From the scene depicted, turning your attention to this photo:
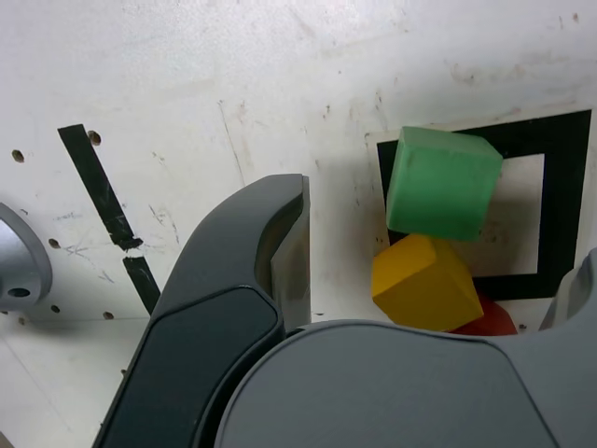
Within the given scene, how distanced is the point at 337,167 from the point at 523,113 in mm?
91

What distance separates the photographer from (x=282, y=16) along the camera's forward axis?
169 millimetres

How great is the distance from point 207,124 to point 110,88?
59 millimetres

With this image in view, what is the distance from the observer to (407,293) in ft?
0.59

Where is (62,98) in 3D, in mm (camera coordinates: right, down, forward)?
(-137, -74, 213)

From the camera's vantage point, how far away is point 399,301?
0.18 m

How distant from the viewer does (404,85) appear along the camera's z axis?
6.77 inches

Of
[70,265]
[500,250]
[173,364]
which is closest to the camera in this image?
[173,364]

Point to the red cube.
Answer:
(488,319)

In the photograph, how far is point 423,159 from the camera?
0.491ft

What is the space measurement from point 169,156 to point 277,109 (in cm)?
7.3

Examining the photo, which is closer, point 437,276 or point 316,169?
point 437,276

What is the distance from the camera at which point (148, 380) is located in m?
0.06

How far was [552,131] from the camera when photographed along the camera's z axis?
0.549 ft

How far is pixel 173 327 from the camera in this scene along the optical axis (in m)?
0.07

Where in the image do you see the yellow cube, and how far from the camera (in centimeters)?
(425,284), 17.6 centimeters

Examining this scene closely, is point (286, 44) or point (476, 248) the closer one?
point (286, 44)

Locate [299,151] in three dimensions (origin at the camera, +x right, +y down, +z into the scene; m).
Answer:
(0.002, -0.039, 0.198)

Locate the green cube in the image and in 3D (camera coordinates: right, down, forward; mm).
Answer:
(440,185), at (61, -16, 153)

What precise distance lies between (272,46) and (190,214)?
11.2 cm
